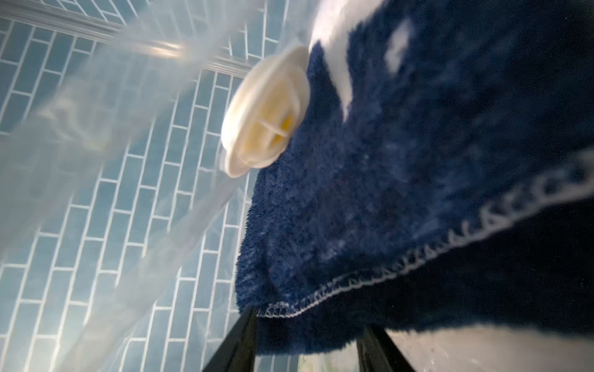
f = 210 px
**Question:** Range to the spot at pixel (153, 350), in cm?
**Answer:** ~46.9 centimeters

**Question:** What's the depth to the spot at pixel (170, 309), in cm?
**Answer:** ~48.6 centimeters

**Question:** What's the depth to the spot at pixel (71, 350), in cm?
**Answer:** ~43.6 centimeters

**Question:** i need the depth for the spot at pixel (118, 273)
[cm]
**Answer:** ~47.0 centimeters

